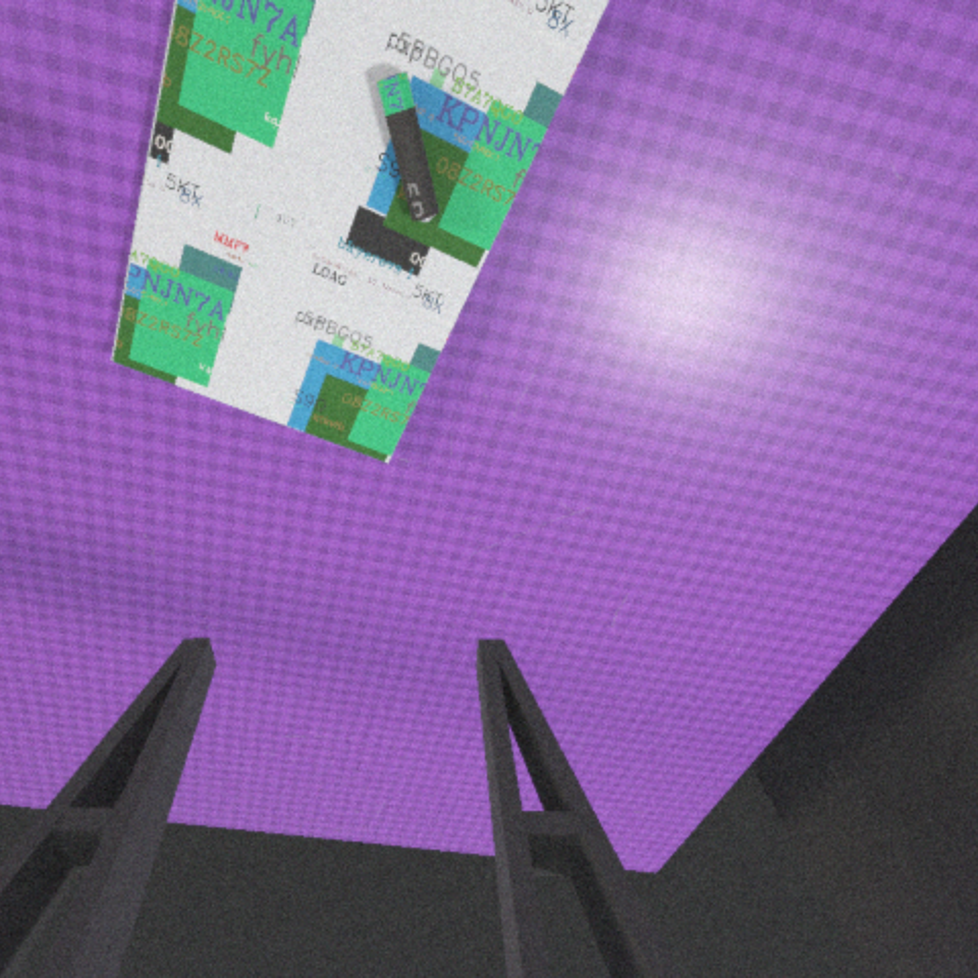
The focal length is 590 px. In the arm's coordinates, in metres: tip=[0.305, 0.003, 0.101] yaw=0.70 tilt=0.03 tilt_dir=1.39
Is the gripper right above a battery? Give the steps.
Battery: at (408, 145)
Where the gripper would land: (379, 308)
Offset right in the image ≈ 0.012 m
Offset up in the image ≈ 0.058 m
Image right, in the arm's axes = (cos(yaw), sin(yaw)) = (cos(0.70), sin(0.70)) = (0.765, 0.644)
Image up, in the arm's axes = (-sin(yaw), cos(yaw)) = (-0.644, 0.765)
Move = offset right × image right + offset up × image up = 0.012 × (0.765, 0.644) + 0.058 × (-0.644, 0.765) = (-0.028, 0.052) m
New position = tip + move = (0.305, 0.003) + (-0.028, 0.052) = (0.277, 0.055) m
Distance to move = √((-0.028)² + 0.052²) = 0.059 m
Lined up (within 0.02 m)? 0.059 ≥ 0.02, so no
